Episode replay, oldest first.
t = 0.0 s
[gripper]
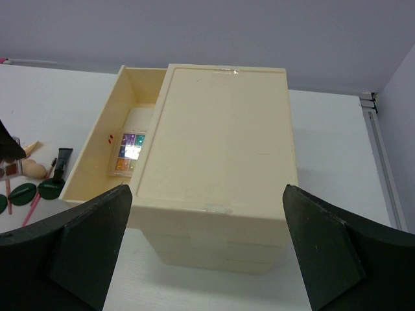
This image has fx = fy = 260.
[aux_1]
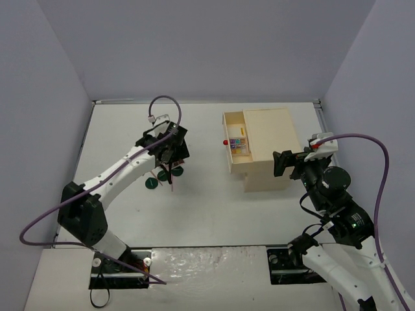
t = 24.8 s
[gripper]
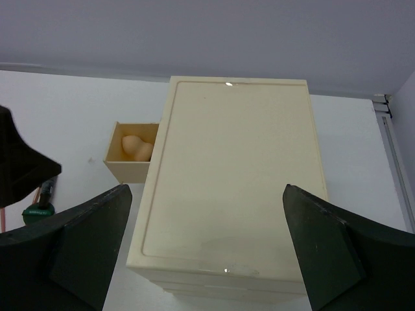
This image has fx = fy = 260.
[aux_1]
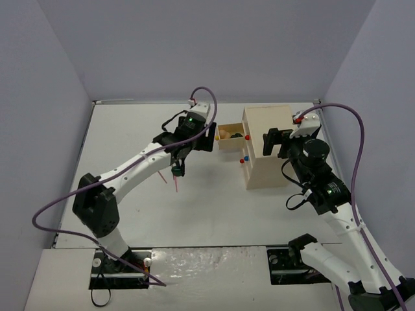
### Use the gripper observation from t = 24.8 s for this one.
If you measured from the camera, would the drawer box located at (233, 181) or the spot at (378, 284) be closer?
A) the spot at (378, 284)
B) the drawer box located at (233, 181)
A) the spot at (378, 284)

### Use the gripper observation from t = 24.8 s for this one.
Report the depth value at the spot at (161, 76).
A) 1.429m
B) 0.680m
B) 0.680m

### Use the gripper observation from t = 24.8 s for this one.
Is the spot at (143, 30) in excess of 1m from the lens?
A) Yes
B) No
B) No

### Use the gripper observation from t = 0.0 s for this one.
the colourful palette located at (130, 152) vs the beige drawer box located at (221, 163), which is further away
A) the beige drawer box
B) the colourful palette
B) the colourful palette

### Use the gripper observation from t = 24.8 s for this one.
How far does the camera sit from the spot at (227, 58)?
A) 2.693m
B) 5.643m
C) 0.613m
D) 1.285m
C) 0.613m

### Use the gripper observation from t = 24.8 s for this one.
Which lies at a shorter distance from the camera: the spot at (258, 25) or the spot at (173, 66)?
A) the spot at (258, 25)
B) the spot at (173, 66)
A) the spot at (258, 25)

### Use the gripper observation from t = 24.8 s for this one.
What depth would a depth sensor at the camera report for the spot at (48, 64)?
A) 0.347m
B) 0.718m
B) 0.718m

